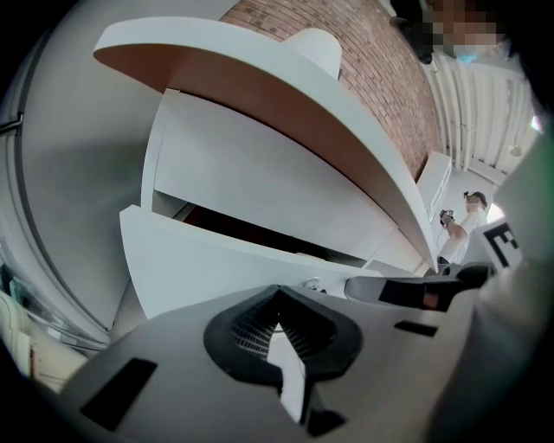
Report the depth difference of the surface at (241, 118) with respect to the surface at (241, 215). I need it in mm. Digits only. -37
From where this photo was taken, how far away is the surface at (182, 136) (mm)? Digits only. 72
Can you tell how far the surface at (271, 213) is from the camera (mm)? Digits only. 116
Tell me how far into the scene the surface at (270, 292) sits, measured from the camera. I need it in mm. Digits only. 96
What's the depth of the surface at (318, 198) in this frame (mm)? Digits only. 118
